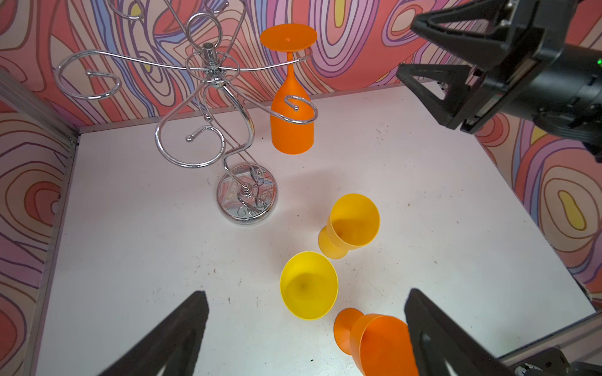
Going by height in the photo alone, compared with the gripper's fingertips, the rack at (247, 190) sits higher.
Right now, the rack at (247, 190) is 17.1 in from the gripper tips.
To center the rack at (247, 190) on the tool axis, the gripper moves 5.0 in to the left and 5.9 in down.
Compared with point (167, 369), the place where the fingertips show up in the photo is higher.
